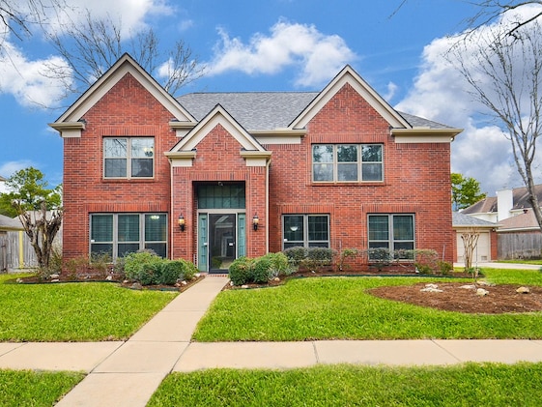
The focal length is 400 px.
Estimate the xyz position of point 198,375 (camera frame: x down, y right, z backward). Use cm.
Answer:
(205, -86, -478)

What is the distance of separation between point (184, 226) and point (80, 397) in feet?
33.1

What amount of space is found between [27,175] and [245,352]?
43.9 meters

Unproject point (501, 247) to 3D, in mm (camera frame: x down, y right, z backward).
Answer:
(2958, 15389, -26453)

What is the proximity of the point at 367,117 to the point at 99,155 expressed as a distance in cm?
1053

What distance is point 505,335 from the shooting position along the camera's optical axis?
636 centimetres

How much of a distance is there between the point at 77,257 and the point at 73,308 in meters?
7.06

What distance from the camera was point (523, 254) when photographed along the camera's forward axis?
86.4ft

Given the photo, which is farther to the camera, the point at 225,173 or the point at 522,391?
the point at 225,173

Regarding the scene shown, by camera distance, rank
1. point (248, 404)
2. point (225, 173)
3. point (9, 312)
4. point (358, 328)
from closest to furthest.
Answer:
1. point (248, 404)
2. point (358, 328)
3. point (9, 312)
4. point (225, 173)

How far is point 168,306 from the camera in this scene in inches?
347

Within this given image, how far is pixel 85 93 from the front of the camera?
15408 mm

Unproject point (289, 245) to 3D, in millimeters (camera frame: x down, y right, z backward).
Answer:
(1622, 719, -15633)

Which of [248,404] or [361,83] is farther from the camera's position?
[361,83]

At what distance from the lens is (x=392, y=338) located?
6303mm

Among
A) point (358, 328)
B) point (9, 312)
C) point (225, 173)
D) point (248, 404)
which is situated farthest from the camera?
point (225, 173)

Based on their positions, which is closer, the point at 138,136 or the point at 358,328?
the point at 358,328

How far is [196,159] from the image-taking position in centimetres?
1429

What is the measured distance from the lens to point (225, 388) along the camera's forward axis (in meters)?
4.43

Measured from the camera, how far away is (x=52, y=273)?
14.1 metres

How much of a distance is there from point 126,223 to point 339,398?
42.6 feet

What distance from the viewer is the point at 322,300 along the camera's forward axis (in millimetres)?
8876

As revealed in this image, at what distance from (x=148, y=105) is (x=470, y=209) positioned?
134ft
